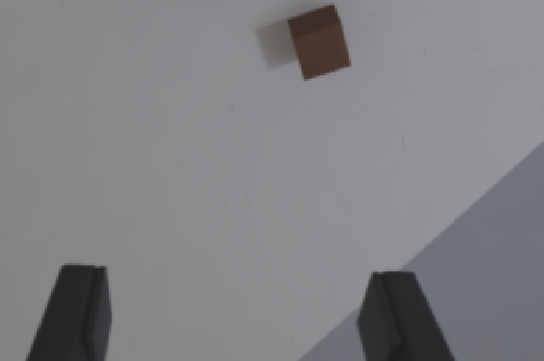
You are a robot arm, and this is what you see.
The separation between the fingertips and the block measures 29.9 cm.
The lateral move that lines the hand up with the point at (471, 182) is 22.9 cm to the right.
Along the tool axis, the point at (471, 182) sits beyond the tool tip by 32.0 cm.
